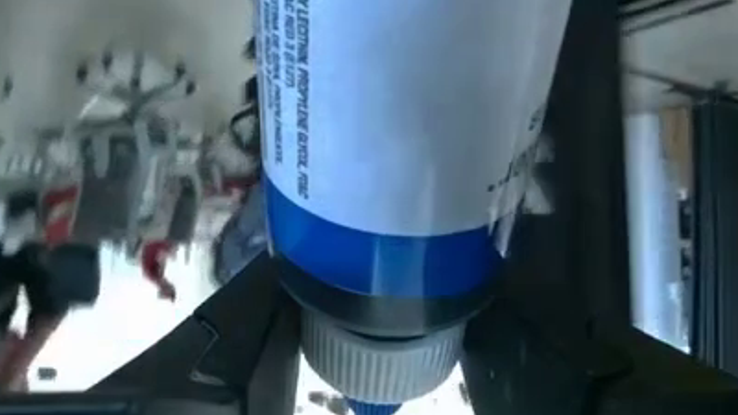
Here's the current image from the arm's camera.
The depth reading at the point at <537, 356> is 7.5 cm.
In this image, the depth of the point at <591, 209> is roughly 19.9 cm.
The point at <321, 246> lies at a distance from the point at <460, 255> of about 1.7 cm.
